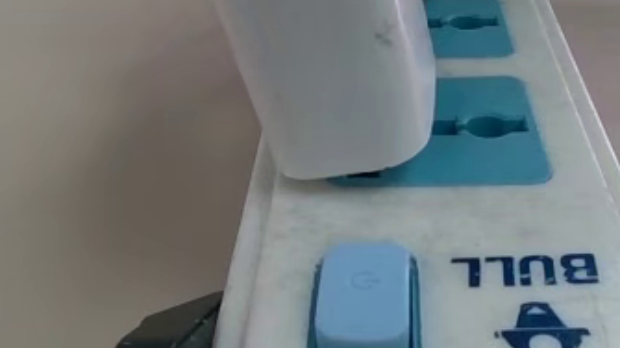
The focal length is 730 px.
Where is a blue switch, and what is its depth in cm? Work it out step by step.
Position in the image: (365, 287)
Edges: (313, 305), (415, 305)
Size in pixels = 415 - 313 = 102 px
True size: about 1.2 cm
Depth = focal length * true size / size in pixels = 730 * 1.2 / 102 = 8.6 cm
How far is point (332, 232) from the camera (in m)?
0.100
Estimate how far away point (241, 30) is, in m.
0.087
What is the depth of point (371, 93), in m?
0.094
